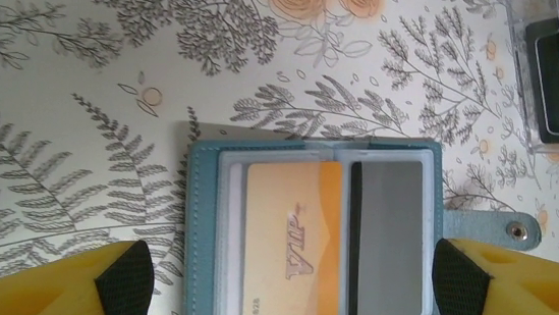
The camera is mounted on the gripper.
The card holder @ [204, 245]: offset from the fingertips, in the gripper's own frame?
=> 3.4 cm left, then 4.3 cm down, then 4.8 cm forward
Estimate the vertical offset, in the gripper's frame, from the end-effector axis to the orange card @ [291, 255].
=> 6.1 cm down
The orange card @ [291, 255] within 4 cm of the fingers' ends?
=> No
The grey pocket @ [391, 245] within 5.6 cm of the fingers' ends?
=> No
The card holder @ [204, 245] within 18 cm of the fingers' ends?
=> Yes
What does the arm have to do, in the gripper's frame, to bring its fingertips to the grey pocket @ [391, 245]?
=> 5.4 cm right, then 8.1 cm down, then 8.8 cm forward
